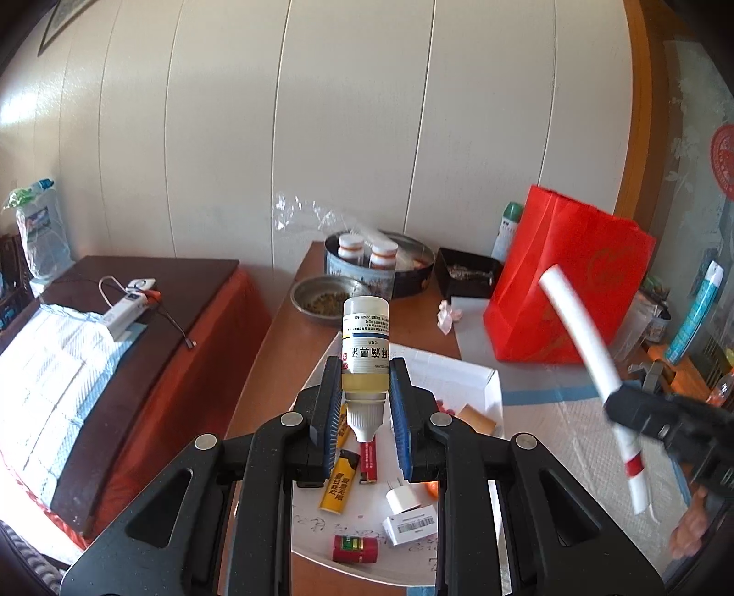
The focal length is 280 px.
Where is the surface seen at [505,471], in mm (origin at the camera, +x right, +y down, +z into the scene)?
(40, 48, 62)

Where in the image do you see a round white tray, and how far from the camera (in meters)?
[314, 527], 0.215 meters

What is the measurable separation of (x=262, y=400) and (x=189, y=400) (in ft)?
0.876

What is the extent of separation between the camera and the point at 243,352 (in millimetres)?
763

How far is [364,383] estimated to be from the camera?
0.360 feet

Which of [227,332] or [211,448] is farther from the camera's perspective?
[227,332]

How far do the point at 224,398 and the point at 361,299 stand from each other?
2.195 ft

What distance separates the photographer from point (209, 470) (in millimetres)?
55

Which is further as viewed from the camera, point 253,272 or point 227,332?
point 253,272

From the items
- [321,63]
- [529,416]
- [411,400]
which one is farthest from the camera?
[321,63]

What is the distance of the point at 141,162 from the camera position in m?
0.653

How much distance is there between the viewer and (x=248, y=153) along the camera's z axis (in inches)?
26.60

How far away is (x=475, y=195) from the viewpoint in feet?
2.384

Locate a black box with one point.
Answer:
(466, 275)

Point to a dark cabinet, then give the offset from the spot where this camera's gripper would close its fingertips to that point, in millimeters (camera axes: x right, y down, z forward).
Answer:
(169, 355), offset (-393, 78, 338)

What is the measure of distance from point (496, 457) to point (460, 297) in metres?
0.562

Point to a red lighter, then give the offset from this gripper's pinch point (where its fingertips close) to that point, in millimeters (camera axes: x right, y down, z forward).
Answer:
[368, 463], offset (5, 148, 148)

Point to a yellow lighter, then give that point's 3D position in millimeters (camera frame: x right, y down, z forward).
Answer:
(338, 486), at (-27, 196, 250)

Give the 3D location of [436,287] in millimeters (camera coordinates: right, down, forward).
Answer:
(173, -30, 662)

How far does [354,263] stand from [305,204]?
221mm

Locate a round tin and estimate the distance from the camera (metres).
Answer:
[353,268], 0.566 metres

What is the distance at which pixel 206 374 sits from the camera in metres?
0.552

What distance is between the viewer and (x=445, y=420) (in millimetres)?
79
